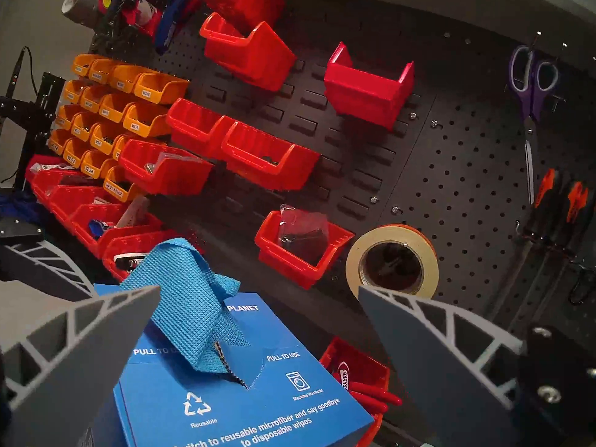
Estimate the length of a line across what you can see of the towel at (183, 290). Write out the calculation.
Physical size ≈ 9.8 cm
Endpoints: (148, 253), (235, 345)
Size in the image = √((235 - 148)² + (345 - 253)²) = 127 px
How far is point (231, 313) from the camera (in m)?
0.279
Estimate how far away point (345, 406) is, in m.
0.217
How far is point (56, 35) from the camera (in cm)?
118.4
